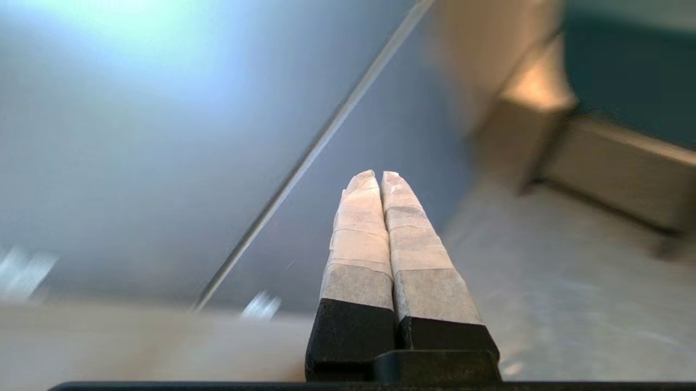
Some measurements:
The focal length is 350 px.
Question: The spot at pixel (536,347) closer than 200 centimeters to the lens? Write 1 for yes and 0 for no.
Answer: 1

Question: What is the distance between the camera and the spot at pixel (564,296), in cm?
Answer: About 102.5 centimeters from the camera.

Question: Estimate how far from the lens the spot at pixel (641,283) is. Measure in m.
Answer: 0.965 meters, roughly.

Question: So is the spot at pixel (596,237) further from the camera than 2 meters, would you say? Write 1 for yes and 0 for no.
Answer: 0

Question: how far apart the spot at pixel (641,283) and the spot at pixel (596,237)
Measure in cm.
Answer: approx 16.0 centimeters

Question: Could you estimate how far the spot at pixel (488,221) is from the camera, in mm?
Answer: Approximately 1195 millimeters.

